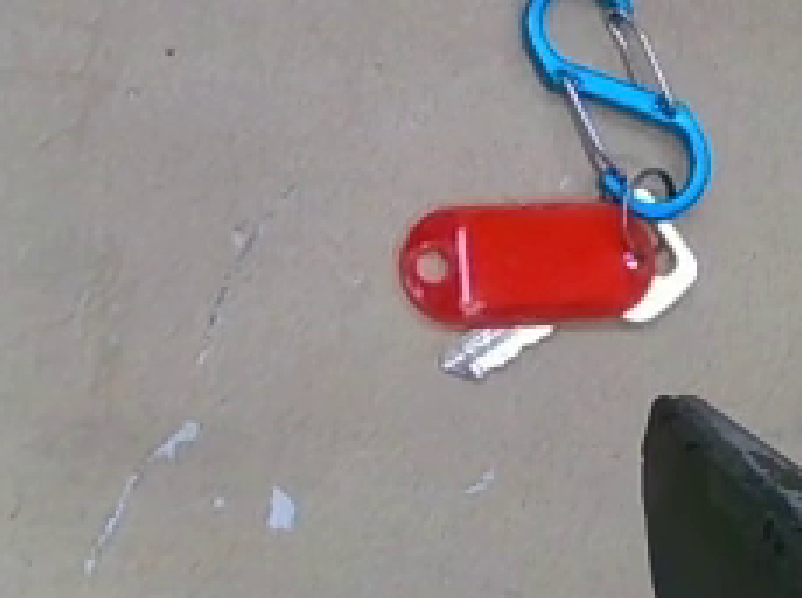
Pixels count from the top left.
<question>Is the red-tagged key too wide to fit between gripper fingers that open to 0.05 m? Yes or no?</question>
<answer>No.</answer>
<question>Which direction must the red-tagged key be moved, horizontally, to be centred in the photograph?</question>
<answer>Left.</answer>
